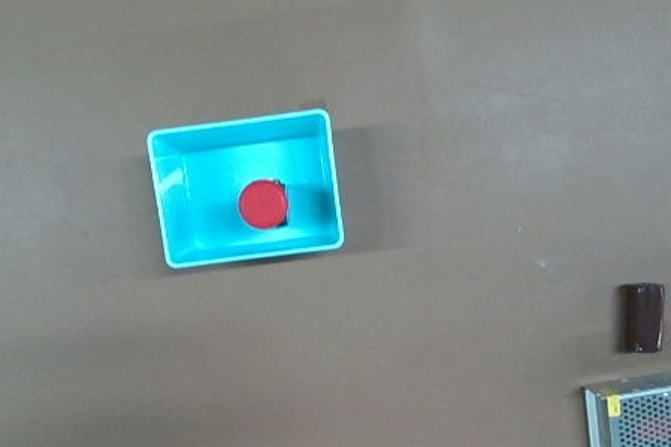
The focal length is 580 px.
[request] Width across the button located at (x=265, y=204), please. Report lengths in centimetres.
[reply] 3.8cm
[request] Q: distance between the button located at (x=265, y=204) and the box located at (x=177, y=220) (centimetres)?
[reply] 8.8cm
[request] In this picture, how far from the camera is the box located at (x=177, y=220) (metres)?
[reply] 0.491m
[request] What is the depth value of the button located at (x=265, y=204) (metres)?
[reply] 0.452m
